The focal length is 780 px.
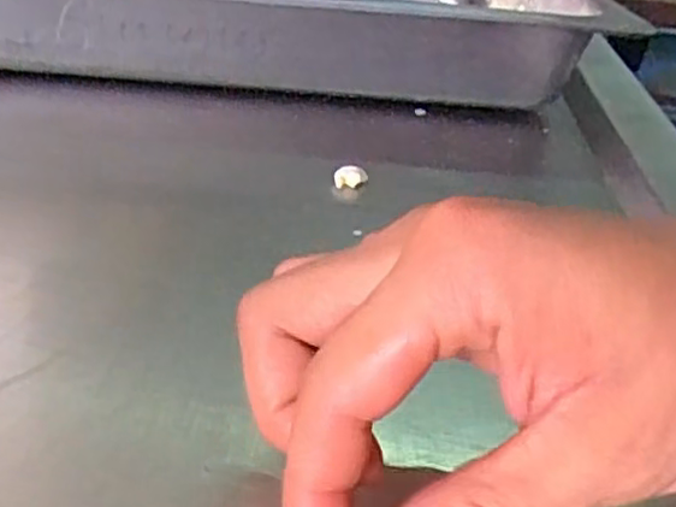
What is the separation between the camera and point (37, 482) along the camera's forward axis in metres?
0.195

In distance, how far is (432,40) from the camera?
0.451 m

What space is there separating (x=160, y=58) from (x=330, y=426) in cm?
33.9

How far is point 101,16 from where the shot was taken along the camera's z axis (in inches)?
16.33

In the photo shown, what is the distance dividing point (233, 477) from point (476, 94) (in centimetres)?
34.5

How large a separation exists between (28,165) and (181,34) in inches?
4.86

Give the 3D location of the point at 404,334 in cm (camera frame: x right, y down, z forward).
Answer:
(1.3, 1.6, 15.6)

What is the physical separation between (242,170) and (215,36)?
0.265ft

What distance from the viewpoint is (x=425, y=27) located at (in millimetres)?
442

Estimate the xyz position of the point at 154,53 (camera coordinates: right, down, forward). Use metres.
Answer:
(-0.107, -0.116, 0.443)

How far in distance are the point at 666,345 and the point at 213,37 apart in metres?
0.341

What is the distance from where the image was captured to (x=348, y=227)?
448mm

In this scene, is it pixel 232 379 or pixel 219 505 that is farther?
pixel 232 379

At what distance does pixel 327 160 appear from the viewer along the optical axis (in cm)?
40.6

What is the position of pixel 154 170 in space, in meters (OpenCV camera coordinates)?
(-0.105, -0.048, 0.436)

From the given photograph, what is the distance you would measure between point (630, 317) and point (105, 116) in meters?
0.343

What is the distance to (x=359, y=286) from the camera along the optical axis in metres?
0.179

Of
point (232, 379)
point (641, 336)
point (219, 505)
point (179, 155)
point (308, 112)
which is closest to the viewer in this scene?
point (641, 336)

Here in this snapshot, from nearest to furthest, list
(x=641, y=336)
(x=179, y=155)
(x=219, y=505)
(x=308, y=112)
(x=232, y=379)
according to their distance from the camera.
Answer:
(x=641, y=336), (x=219, y=505), (x=179, y=155), (x=308, y=112), (x=232, y=379)

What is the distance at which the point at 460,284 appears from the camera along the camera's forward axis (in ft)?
0.505

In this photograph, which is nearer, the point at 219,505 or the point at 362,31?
the point at 219,505

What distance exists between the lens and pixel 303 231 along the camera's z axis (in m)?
0.456
